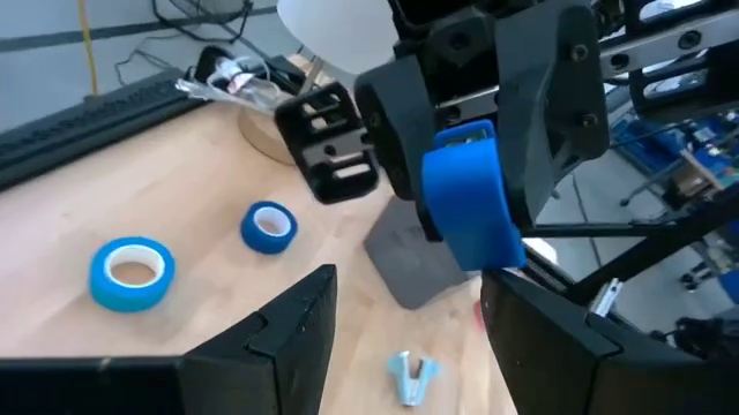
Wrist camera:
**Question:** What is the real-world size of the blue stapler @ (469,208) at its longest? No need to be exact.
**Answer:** close to 4 centimeters

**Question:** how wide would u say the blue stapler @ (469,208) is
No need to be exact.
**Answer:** It measures about 2 centimeters.

